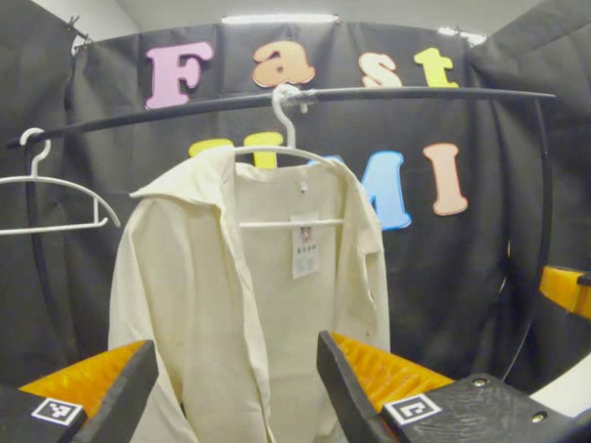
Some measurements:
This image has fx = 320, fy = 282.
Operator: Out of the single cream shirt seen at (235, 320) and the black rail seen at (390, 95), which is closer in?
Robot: the single cream shirt
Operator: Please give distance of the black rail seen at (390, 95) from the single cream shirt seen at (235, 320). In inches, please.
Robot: 15.2 inches
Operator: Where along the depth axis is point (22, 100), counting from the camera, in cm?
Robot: 76.5 centimeters
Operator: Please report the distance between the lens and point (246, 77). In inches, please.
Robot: 44.9 inches
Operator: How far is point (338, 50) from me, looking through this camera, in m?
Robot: 1.209 meters
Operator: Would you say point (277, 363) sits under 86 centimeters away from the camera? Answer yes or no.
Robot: yes
